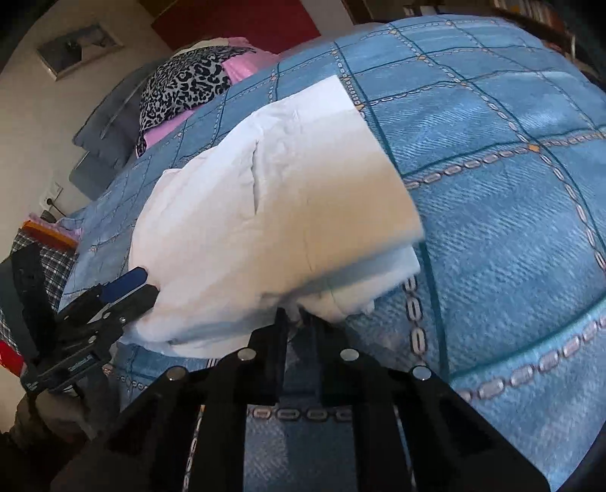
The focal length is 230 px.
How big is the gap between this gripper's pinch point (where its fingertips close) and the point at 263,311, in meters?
0.022

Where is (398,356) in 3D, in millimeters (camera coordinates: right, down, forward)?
(44, 48, 89)

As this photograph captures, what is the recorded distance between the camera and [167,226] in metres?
0.221

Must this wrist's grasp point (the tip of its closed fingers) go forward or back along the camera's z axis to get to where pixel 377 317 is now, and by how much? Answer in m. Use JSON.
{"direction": "back", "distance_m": 0.025}

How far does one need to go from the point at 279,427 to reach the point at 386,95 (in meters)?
0.299

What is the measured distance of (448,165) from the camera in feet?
0.406

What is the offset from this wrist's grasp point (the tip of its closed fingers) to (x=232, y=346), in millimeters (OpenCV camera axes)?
(-44, 25, 6)

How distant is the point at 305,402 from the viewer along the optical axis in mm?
96

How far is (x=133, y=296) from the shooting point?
0.155m

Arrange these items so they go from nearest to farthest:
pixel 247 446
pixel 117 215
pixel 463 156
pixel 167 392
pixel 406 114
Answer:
1. pixel 167 392
2. pixel 247 446
3. pixel 463 156
4. pixel 406 114
5. pixel 117 215

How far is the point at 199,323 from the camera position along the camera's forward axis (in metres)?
0.138

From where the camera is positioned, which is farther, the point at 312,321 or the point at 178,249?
the point at 178,249

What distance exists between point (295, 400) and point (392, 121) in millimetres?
220

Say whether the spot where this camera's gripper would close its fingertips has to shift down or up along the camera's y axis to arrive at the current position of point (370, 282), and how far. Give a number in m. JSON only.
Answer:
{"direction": "up", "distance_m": 0.020}

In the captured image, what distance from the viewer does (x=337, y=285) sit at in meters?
0.120

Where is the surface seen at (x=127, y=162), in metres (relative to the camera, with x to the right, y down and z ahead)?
(-1.099, -0.559, 1.099)

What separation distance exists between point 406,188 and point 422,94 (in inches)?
5.41

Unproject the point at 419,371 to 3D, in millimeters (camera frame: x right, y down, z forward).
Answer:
(43, 43, 67)

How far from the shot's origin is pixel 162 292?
0.175 metres

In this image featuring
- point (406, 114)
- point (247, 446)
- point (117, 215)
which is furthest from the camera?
point (117, 215)

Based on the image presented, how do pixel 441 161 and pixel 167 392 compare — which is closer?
pixel 167 392

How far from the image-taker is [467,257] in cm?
9.3

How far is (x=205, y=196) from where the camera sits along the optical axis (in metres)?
0.202

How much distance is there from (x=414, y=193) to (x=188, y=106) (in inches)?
38.90

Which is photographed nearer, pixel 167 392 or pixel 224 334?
pixel 167 392

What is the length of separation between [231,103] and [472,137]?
0.448 metres

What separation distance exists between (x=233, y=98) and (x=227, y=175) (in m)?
0.340
